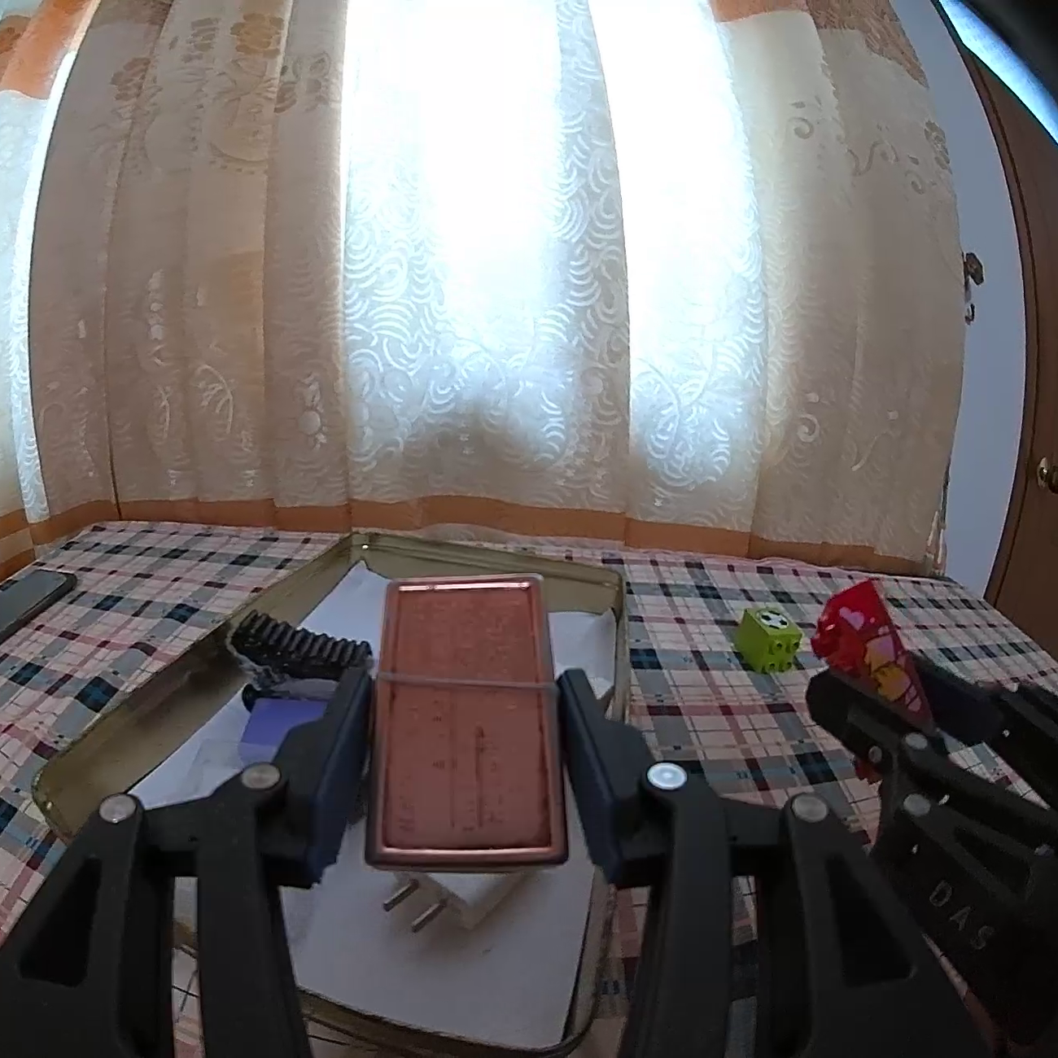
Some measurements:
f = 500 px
If you faced the camera, which of your ears, left or right, would be nearer to the gold metal tray at (154, 718)?
1. left 2. right
2
For a person standing where the camera is and facing the same way, which hand, left or right, is nearer to the gold metal tray at (154, 718)?
1. left 2. right
1
